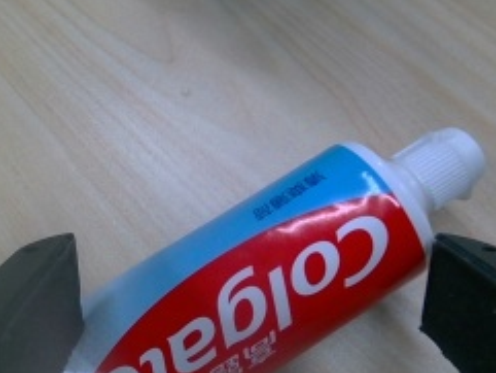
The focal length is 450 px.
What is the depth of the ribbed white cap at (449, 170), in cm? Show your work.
True span ≈ 1.9 cm
Edges: (422, 138), (468, 193)
Span in pixels = √((468 - 422)² + (193 - 138)²) = 72 px
Distance from the camera = focal length × true span / span in pixels = 450 × 1.9 / 72 = 11.9 cm
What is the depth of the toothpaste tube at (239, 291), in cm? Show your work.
True span ≈ 3.7 cm
Edges: (198, 229), (286, 361)
Span in pixels = √((286 - 198)² + (361 - 229)²) = 159 px
Distance from the camera = focal length × true span / span in pixels = 450 × 3.7 / 159 = 10.5 cm
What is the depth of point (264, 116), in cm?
14.5
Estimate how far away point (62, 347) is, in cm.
8.2
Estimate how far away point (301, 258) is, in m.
0.10
